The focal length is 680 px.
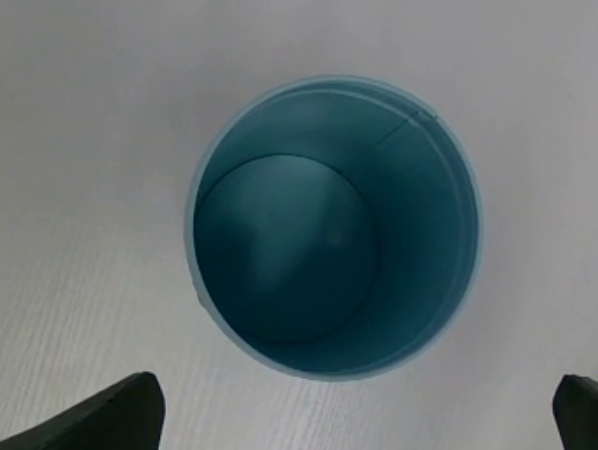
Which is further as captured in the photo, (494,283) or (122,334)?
(494,283)

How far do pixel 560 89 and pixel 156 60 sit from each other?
0.239 m

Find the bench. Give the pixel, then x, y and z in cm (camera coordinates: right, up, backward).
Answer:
[21, 91], at (-14.0, 6.6, -37.2)

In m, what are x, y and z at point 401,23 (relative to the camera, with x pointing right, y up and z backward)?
(0.060, 0.116, -0.405)

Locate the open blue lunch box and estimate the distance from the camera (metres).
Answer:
[335,231], 0.386 metres

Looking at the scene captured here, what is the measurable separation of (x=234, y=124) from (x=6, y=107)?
18.6cm

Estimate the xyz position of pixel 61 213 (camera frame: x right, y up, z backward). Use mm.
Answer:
(-122, 5, -369)

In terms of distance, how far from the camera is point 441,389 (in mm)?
389

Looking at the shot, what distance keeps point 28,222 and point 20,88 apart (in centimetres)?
6.8

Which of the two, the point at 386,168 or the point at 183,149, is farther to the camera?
the point at 183,149

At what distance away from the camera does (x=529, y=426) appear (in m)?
0.395

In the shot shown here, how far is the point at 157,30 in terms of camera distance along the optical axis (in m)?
0.385

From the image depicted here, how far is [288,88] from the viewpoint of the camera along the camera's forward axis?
23.6 centimetres

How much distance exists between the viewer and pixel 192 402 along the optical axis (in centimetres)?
36.9

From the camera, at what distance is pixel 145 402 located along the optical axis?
5.49 inches

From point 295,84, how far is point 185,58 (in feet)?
0.543

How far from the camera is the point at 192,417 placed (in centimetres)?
36.8

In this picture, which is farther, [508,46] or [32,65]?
[508,46]

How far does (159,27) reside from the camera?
0.385m
